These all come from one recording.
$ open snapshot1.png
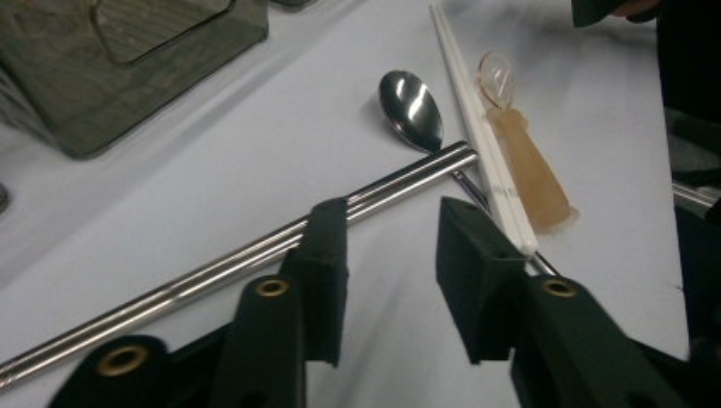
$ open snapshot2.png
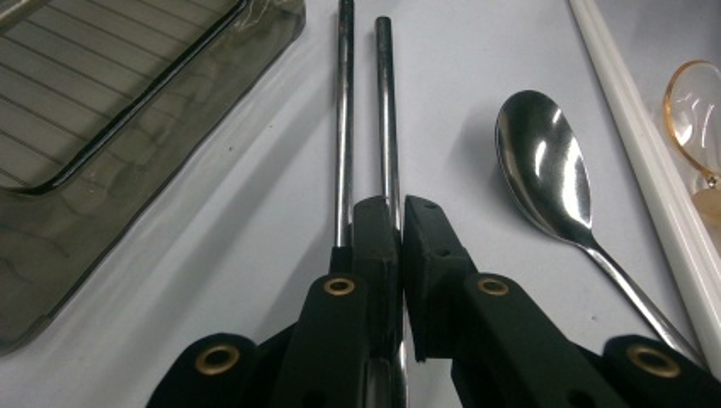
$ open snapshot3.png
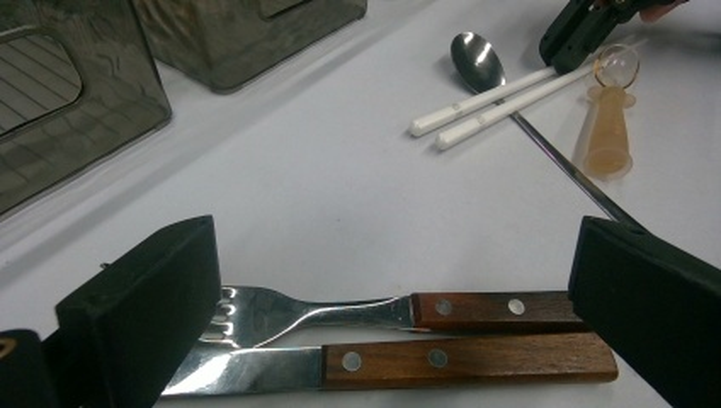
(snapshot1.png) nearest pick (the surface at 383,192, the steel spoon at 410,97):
surface at 383,192
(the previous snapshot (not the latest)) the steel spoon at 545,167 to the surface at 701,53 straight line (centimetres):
12.4
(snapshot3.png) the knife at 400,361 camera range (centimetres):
11.6
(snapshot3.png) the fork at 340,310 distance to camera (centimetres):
13.3
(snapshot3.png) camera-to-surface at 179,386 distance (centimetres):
11.1
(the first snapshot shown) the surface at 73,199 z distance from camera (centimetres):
15.9
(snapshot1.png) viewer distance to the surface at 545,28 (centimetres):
30.9
